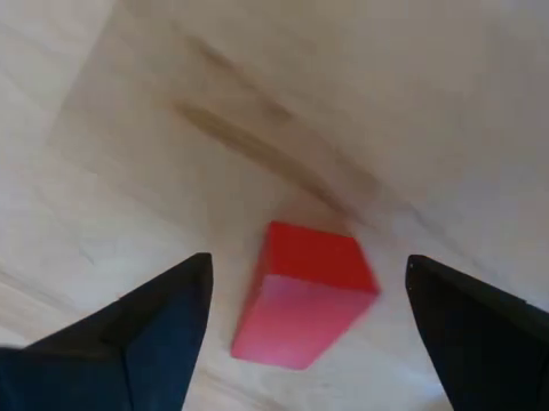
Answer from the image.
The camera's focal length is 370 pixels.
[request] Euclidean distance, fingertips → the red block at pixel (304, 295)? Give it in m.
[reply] 0.010 m.
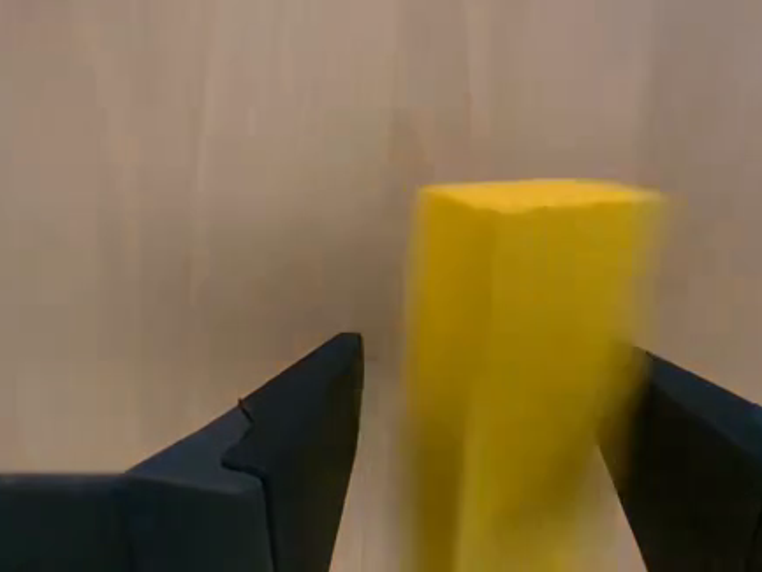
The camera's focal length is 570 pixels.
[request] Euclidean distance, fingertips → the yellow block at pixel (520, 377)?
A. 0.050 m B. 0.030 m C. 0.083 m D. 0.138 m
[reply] B
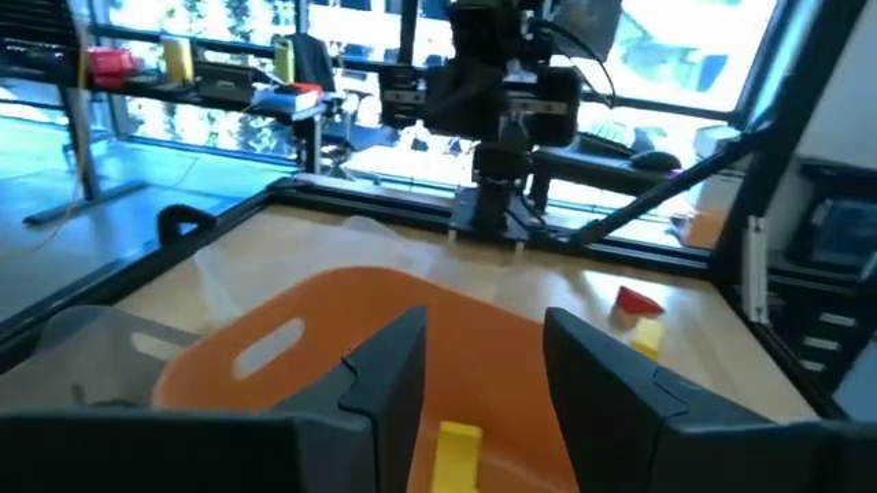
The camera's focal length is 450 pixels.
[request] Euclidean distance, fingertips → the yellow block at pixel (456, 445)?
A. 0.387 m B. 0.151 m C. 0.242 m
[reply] C
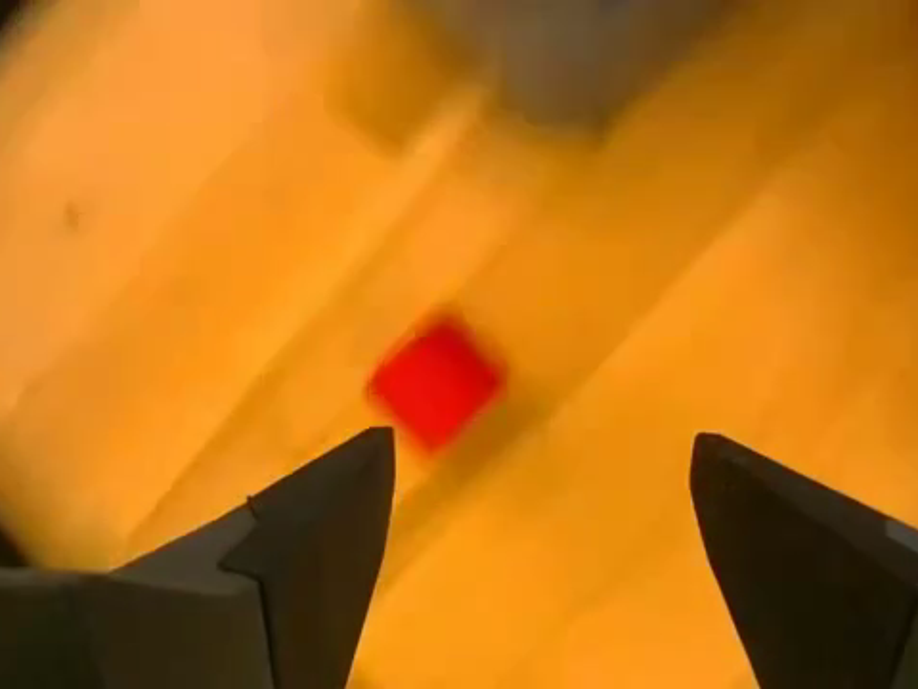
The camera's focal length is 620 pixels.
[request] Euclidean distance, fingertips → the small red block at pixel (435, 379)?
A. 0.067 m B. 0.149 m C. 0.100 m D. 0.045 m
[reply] C
